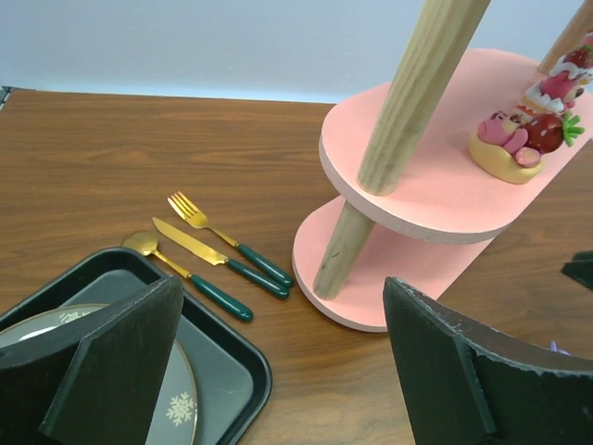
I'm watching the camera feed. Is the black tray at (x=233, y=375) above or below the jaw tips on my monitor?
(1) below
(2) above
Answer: 1
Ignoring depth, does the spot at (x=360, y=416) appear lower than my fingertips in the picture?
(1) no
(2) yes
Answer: 2
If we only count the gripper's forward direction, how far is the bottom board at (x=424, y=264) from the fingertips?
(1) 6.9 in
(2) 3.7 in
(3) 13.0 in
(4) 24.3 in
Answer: 1
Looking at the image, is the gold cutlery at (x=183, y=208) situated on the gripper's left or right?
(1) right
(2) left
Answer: 2
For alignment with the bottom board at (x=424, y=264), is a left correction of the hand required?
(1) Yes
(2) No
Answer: 2
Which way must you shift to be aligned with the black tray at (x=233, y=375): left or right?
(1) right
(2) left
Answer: 2
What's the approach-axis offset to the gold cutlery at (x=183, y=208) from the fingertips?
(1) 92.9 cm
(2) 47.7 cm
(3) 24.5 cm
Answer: 3
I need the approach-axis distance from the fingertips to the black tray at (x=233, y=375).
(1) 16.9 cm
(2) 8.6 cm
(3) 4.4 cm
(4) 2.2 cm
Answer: 3
